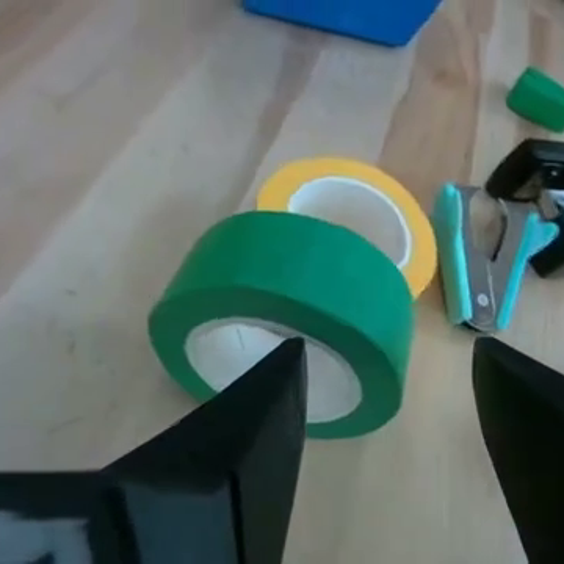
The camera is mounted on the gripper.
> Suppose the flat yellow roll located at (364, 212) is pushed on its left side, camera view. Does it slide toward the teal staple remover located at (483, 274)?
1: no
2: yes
2
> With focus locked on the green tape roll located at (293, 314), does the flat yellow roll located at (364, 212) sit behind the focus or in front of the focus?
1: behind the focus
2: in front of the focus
1
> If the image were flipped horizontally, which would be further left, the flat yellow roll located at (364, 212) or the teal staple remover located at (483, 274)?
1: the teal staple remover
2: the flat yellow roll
1
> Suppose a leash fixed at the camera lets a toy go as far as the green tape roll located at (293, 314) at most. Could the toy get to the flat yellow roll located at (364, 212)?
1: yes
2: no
2
